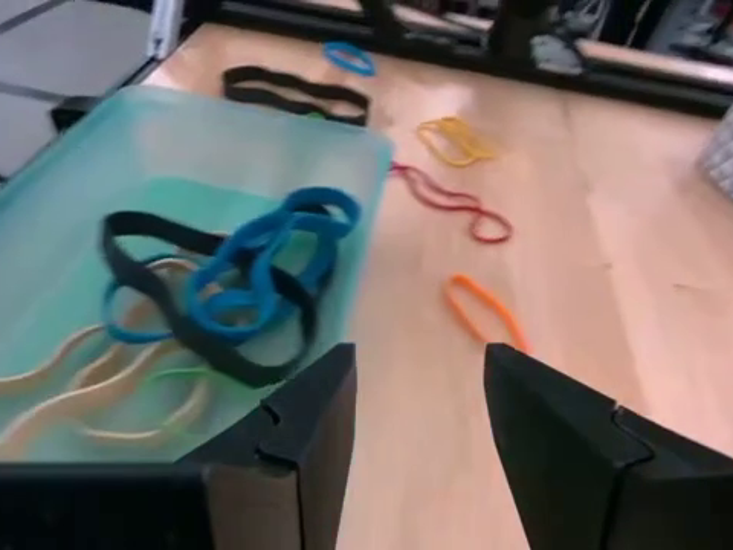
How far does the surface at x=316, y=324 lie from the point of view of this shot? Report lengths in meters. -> 0.283 m
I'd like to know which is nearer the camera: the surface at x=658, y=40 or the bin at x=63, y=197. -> the bin at x=63, y=197
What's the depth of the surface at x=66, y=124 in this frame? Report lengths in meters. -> 0.405 m
